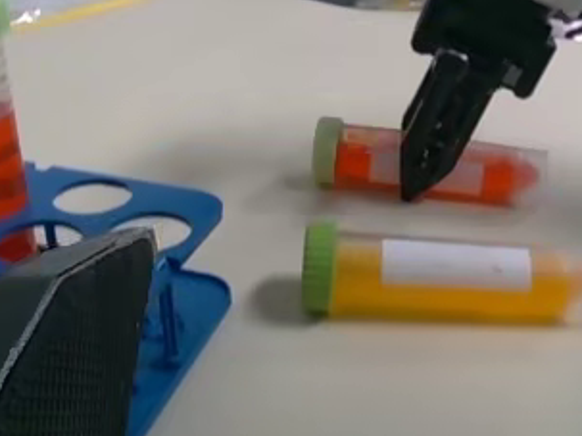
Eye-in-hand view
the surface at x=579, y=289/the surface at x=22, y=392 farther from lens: surface at x=579, y=289
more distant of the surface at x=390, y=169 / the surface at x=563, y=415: surface at x=390, y=169
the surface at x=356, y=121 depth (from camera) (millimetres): 463
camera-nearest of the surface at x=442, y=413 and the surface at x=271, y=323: surface at x=442, y=413
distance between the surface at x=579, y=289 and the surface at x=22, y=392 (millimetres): 252
